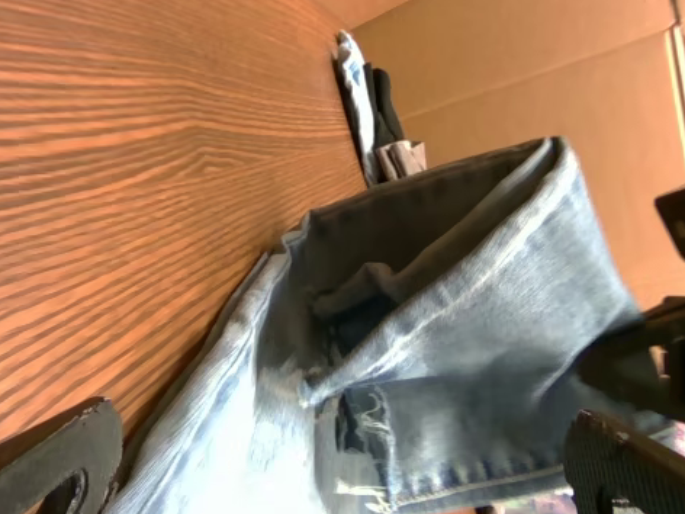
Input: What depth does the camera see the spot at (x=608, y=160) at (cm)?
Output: Looks like 76.2 centimetres.
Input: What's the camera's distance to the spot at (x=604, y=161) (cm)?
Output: 76.4 centimetres.
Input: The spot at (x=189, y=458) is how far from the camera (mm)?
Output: That's 152 millimetres.
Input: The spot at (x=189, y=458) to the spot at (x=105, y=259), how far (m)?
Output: My estimate is 0.070 metres.
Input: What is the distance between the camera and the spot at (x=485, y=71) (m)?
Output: About 0.772 metres.
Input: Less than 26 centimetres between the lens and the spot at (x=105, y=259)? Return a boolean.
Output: True
